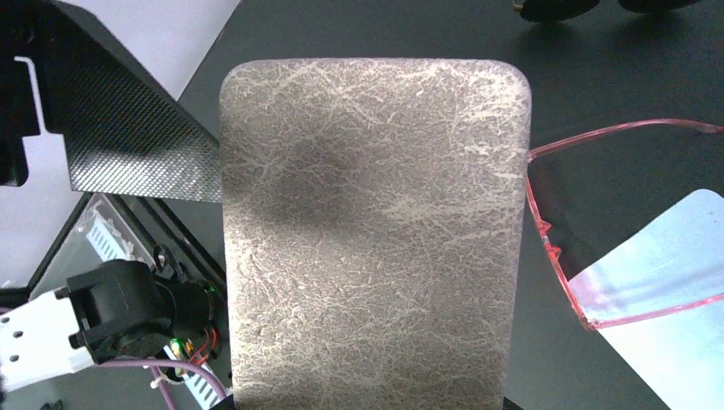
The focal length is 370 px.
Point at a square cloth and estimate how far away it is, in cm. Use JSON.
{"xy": [376, 145], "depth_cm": 7.4}
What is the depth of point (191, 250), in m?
0.480
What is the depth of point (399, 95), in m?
0.072
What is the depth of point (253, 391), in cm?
8.6
